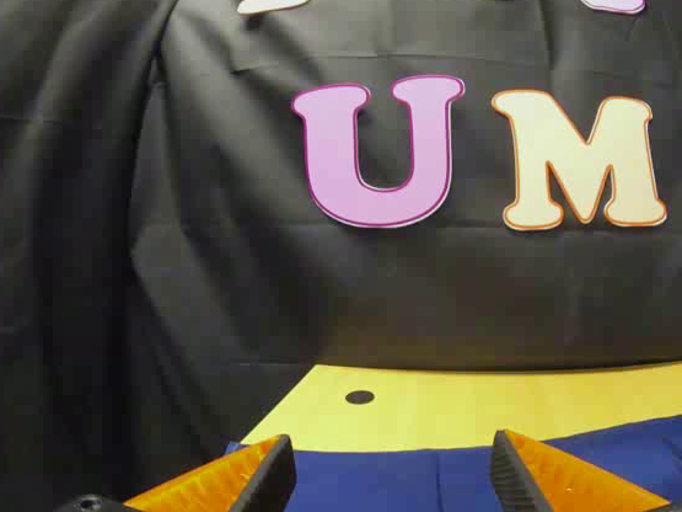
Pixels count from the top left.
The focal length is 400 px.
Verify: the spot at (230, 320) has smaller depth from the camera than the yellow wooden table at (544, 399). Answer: No
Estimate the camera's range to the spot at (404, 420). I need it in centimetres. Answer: Its depth is about 53 cm.
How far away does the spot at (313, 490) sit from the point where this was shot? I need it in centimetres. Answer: It's about 37 cm away.
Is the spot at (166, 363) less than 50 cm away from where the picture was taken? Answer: No
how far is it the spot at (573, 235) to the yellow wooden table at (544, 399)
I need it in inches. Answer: roughly 13 in
